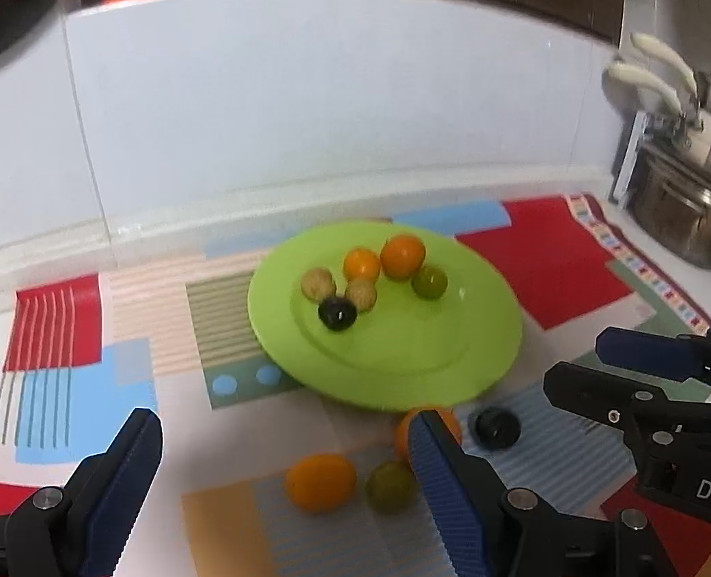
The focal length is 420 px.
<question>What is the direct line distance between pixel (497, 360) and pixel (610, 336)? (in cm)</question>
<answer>11.7</answer>
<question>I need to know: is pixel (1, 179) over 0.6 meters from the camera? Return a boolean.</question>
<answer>False</answer>
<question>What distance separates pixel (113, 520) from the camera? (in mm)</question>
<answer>67</answer>
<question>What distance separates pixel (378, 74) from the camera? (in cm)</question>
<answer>35.4</answer>
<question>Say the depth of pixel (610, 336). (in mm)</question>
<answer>180</answer>
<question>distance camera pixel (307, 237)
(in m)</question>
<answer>0.387</answer>
